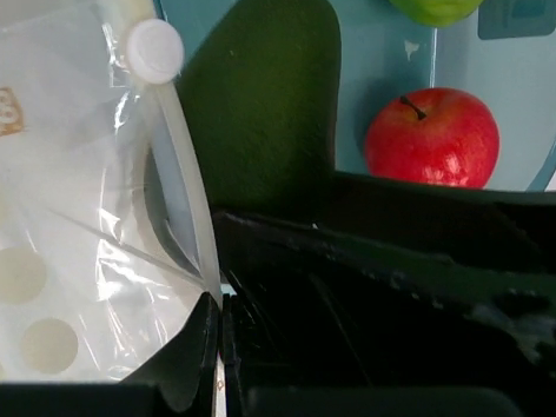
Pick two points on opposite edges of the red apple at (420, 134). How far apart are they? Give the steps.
Real size ≈ 7.7 cm
Opposite edges: (368, 129), (498, 142)
Size in the image = sqrt((498 - 368)^2 + (142 - 129)^2) = 131 px
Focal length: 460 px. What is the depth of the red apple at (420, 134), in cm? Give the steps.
Depth = focal length * real size / size in the image = 460 * 7.7 / 131 = 27.0 cm
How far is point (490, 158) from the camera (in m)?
0.275
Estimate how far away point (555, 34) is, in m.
0.265
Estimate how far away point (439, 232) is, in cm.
14.4
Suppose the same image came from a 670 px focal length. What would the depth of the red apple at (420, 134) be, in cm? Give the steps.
Depth = focal length * real size / size in the image = 670 * 7.7 / 131 = 39.4 cm
